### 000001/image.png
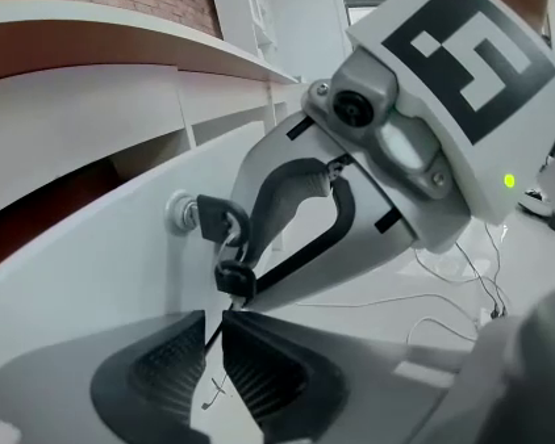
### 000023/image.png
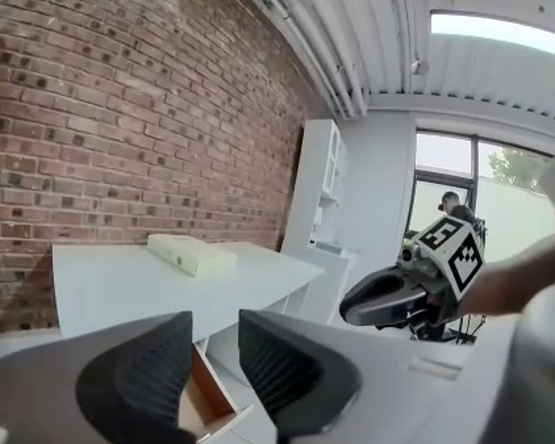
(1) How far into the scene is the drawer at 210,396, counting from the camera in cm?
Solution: 41
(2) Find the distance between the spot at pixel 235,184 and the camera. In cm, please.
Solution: 126
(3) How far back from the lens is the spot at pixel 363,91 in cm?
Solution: 261
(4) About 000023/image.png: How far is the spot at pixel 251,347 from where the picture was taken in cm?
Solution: 10
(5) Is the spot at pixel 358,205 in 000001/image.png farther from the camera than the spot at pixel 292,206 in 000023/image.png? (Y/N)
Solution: N
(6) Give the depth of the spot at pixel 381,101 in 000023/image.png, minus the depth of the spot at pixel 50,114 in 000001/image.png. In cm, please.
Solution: 260
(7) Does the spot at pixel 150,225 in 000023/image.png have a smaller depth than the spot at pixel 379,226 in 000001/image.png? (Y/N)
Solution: N
